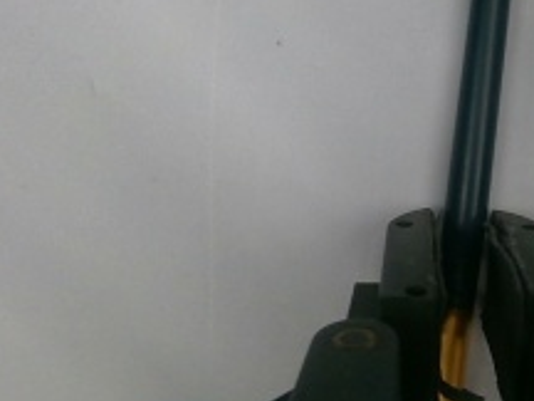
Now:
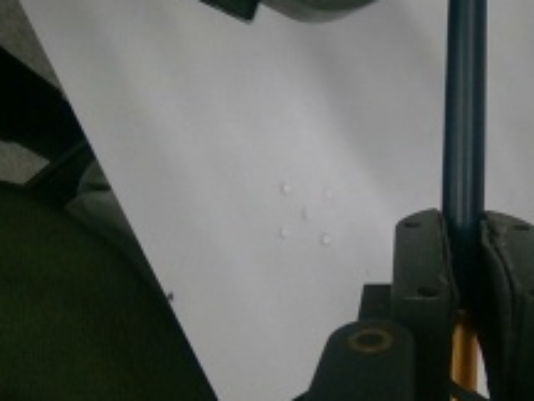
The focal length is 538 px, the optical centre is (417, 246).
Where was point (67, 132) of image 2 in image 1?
out of view
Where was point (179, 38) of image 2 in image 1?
out of view
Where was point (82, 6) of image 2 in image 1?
out of view
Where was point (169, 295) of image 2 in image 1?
out of view
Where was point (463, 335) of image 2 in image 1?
on the gripper
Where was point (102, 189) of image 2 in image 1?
out of view
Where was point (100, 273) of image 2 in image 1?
out of view
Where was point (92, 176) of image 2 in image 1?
out of view
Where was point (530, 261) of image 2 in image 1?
on the gripper
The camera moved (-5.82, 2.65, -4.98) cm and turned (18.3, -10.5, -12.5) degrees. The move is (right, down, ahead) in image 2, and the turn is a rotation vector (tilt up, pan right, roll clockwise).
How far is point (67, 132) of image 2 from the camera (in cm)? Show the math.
Match in image 1: out of view, so can't triangulate
Depth ≈ 43.5 cm
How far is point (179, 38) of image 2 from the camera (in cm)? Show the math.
Match in image 1: out of view, so can't triangulate
Depth ≈ 19.0 cm
